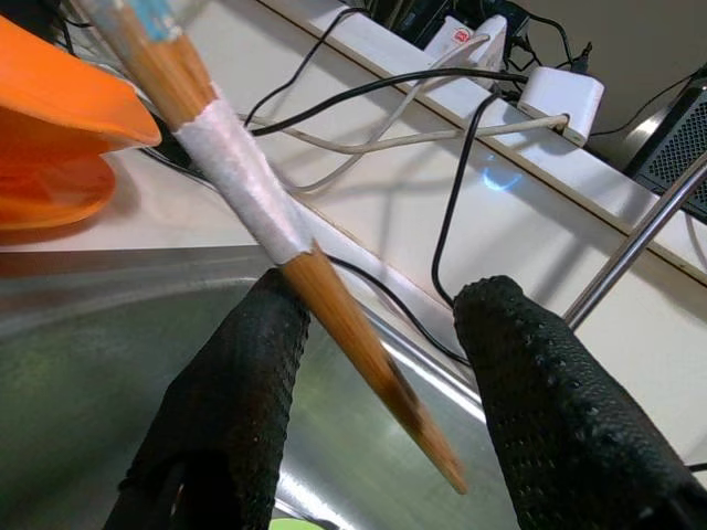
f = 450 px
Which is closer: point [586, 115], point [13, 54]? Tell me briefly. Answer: It looks like point [13, 54] is nearer.
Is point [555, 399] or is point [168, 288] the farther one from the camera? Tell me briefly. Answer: Probably point [168, 288].
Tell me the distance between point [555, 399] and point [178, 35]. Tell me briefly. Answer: That's roughly 7.9 cm.
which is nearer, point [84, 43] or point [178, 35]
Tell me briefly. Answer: It looks like point [178, 35] is nearer.
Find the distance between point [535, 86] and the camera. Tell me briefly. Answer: It's 40.0 cm away.
